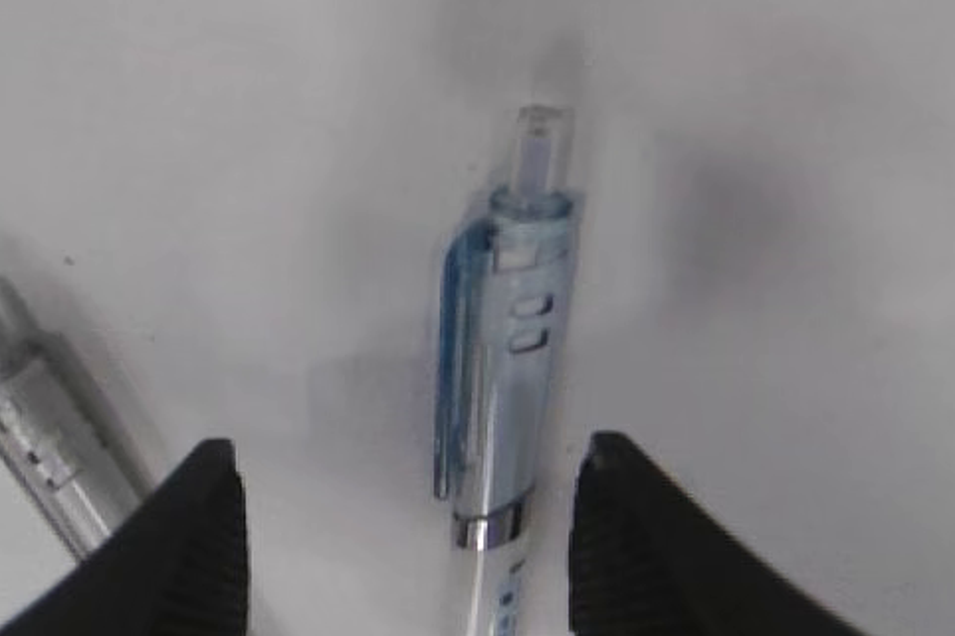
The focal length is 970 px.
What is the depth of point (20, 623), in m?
0.079
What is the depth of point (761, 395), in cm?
13.6
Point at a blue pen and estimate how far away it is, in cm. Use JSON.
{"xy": [490, 476], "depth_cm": 13.6}
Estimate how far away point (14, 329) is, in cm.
13.9
